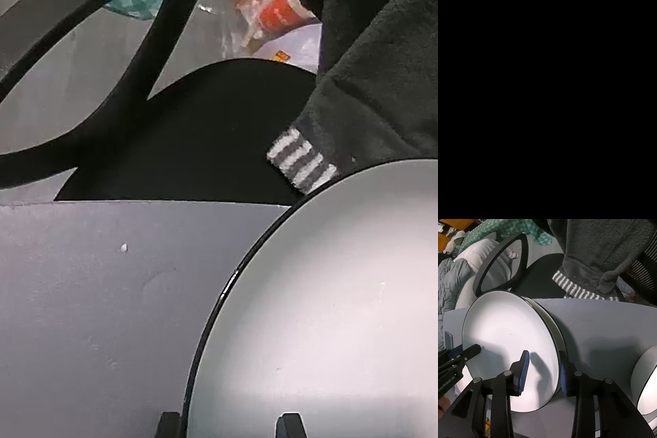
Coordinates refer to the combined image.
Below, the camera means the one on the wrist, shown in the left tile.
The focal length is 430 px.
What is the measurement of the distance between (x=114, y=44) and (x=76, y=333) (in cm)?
95.0

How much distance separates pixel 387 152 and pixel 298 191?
102 millimetres

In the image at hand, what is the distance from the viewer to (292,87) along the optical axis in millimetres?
431

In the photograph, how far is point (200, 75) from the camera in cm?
42.4

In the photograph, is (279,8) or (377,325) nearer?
(377,325)

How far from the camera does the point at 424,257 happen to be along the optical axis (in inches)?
5.31

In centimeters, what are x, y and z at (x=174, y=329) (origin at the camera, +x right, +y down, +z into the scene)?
(-1.6, 3.8, 14.2)

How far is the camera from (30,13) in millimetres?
242

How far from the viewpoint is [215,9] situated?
100.8 cm

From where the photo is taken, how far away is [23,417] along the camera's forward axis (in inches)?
4.87

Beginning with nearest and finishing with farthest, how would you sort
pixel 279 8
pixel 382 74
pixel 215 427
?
pixel 215 427, pixel 382 74, pixel 279 8

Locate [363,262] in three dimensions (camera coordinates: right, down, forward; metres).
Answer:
(0.047, 0.013, 0.131)

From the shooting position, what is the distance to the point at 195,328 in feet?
0.470

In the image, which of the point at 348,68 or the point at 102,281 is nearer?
the point at 102,281

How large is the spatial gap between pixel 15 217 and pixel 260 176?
0.279 meters

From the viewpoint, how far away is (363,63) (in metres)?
0.367

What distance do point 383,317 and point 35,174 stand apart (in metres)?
0.300

